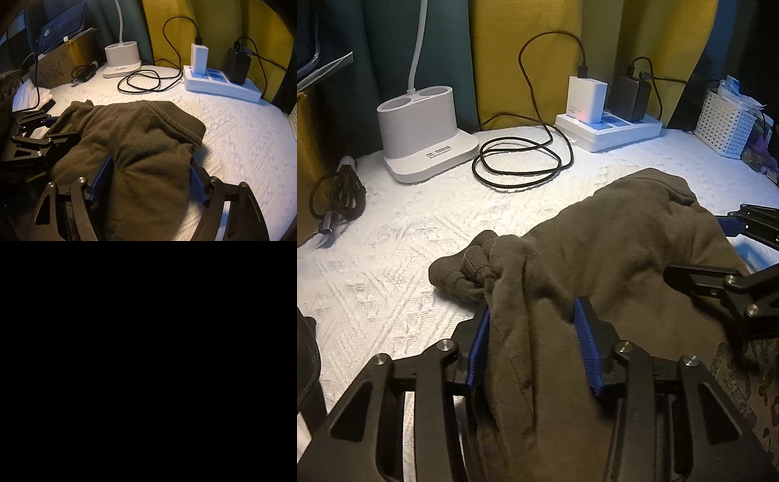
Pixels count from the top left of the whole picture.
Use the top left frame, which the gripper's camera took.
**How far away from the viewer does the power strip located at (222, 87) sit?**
It's roughly 17 cm from the lens.

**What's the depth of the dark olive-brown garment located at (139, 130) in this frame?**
The dark olive-brown garment located at (139, 130) sits about 11 cm away.

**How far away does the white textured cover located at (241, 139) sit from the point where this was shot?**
It's roughly 12 cm from the lens.

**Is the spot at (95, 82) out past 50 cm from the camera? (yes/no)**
no

